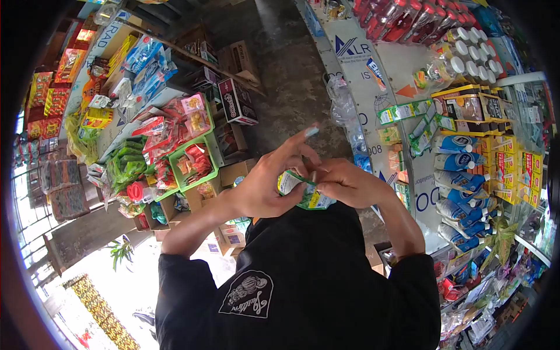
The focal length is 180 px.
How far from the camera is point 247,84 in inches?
46.46

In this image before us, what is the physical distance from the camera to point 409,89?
1.336 ft

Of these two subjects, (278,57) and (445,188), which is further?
(278,57)

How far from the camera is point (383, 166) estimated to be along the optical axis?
34.45 inches

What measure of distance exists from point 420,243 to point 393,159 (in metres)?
0.597

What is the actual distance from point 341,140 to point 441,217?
3.486 feet

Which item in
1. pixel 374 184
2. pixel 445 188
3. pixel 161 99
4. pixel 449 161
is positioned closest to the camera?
pixel 374 184

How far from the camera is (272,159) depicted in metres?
0.230

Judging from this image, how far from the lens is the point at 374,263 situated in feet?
4.237

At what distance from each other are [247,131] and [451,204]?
147.7cm

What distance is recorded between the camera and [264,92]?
1373 mm

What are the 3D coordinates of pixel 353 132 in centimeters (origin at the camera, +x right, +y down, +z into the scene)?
(48.2, -34.4, 123.3)

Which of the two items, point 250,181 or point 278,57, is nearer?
point 250,181

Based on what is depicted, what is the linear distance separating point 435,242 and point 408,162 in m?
0.357

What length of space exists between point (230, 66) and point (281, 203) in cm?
129.7

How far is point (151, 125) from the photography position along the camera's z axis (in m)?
0.764

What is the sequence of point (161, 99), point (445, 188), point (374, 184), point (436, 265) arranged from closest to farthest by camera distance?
point (374, 184) → point (445, 188) → point (161, 99) → point (436, 265)

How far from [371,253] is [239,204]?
5.231ft

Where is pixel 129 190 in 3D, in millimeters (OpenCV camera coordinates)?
(-1284, 93, 1028)

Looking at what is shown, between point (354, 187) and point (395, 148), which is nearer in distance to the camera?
point (354, 187)

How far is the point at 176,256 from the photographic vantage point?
1.012 ft

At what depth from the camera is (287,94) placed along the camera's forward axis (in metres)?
1.389

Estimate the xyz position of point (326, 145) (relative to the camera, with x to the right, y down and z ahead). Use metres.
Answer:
(0.312, -0.275, 1.436)
